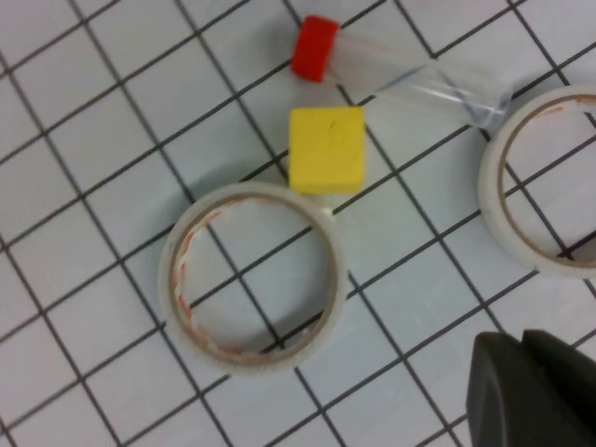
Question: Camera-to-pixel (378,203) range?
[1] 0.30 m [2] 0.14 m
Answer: 1

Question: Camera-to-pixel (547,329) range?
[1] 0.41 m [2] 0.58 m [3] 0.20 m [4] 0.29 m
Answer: 4

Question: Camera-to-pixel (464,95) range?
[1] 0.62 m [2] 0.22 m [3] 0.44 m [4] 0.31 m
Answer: 4

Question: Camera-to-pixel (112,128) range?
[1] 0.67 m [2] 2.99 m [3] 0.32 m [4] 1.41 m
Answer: 3

